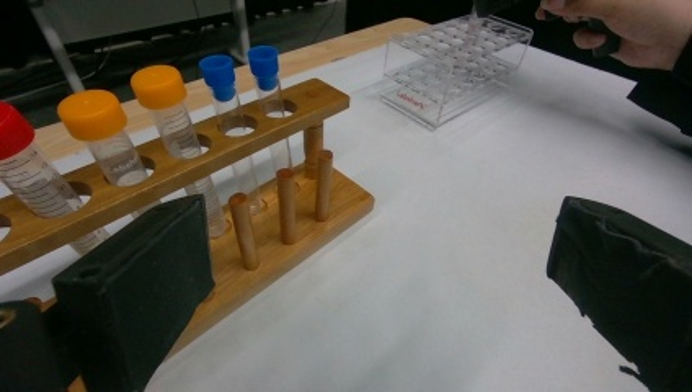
Depth reading at the spot at pixel (x=195, y=165)? Answer in a sentence. Answer: Its depth is about 178mm.
need distance the spot at pixel (x=413, y=204) to the wooden rack at (x=270, y=123)
Tell me briefly. Answer: Somewhere around 138mm.
What depth does the camera see the wooden rack at (x=270, y=123) at? Tell me briefly. Answer: Estimated at 208mm.
Of the spot at pixel (x=121, y=296) and the spot at pixel (x=26, y=151), which is a longer way from the camera? Answer in a sentence. Answer: I think the spot at pixel (x=26, y=151).
Check which of the spot at pixel (x=452, y=124) and the spot at pixel (x=413, y=204) is farther from the camera. Answer in a sentence. Answer: The spot at pixel (x=452, y=124) is the farther one.
What's the depth to the spot at pixel (x=485, y=329)? Tell me briefly. Answer: 215mm from the camera.
What is the depth value of the spot at pixel (x=454, y=170)? Answer in a sentence. Answer: It's about 323mm away.
